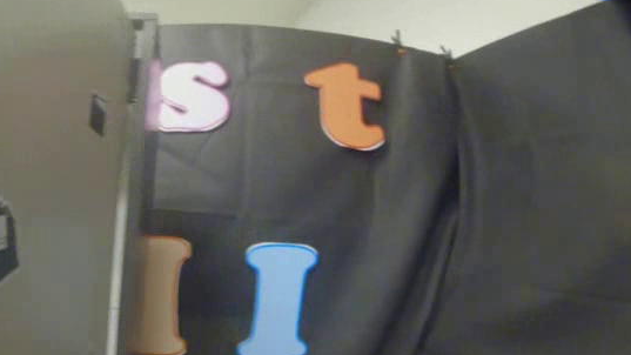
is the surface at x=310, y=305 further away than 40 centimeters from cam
yes
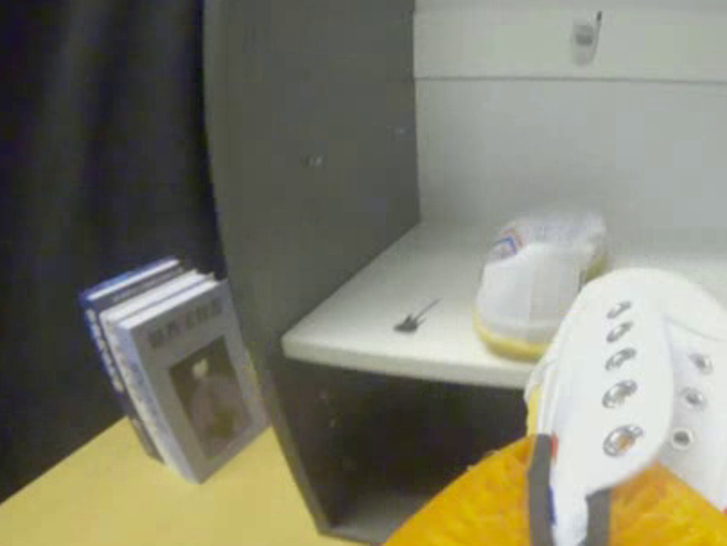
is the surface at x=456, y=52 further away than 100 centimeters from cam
no
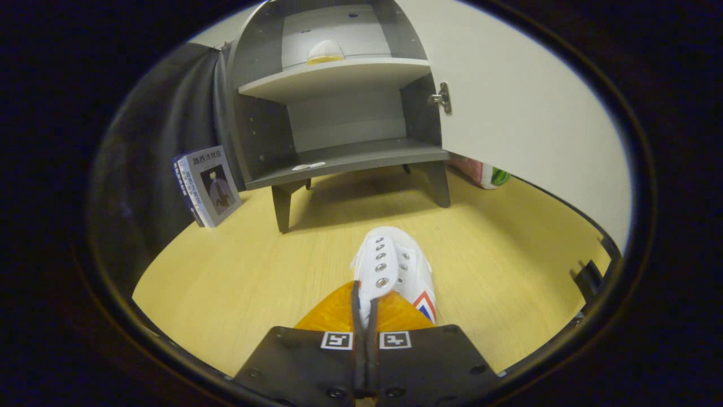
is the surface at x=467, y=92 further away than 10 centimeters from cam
yes
